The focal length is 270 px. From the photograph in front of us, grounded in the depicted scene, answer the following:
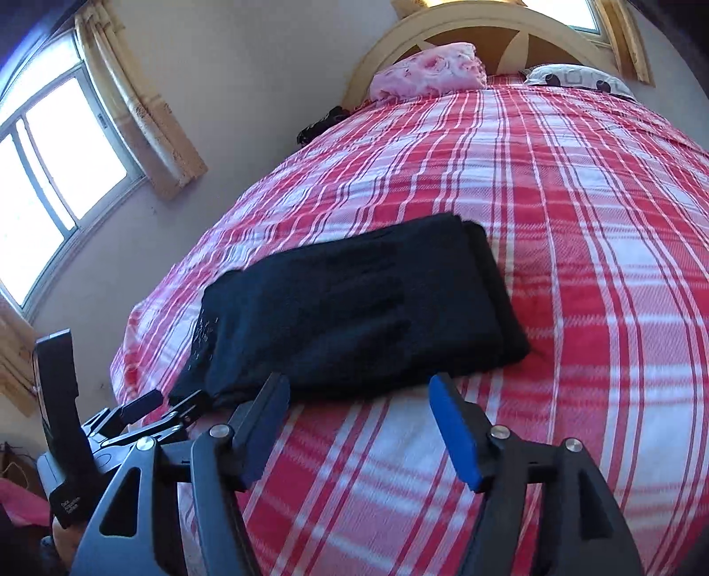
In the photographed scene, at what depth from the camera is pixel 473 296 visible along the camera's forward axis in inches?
6.49

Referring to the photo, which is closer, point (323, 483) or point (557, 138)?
point (323, 483)

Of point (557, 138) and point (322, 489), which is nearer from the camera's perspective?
point (322, 489)

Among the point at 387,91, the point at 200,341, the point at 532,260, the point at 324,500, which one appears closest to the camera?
the point at 324,500

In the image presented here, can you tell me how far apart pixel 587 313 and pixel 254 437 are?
20.4 centimetres

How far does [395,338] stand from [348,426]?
66 mm

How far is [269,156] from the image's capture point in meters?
1.627

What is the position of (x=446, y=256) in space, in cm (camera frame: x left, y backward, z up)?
(-6.7, -19.2, 3.5)

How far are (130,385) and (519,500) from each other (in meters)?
0.459

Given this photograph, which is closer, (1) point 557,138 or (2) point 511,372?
(2) point 511,372

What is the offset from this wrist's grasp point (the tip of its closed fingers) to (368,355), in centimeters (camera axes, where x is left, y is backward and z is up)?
(-0.7, -4.3, 0.4)

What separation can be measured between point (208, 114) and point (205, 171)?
1.421 feet

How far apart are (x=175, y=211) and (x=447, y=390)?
1.550 meters

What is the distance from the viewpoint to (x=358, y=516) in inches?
4.83

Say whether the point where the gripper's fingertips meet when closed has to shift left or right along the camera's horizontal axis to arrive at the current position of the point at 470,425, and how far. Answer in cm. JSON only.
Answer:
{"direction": "right", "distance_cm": 3.5}

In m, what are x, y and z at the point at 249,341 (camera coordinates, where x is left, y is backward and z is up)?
(0.085, -0.207, -0.030)

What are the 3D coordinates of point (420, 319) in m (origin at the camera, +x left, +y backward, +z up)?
(-0.042, -0.172, -0.010)

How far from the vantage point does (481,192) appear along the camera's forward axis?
10.29 inches

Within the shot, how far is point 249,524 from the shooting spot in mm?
135

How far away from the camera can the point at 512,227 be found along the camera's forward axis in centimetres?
21.4

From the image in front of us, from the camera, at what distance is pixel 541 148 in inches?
11.55

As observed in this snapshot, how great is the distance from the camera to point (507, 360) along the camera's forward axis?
14.9 cm

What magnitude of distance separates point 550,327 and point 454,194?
0.608ft

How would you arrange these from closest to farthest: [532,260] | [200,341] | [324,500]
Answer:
[324,500] < [532,260] < [200,341]

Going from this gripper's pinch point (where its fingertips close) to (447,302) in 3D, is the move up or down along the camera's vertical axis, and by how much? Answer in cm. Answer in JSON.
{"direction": "up", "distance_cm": 3.8}

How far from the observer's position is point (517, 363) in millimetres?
149

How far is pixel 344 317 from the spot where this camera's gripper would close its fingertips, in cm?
7.2
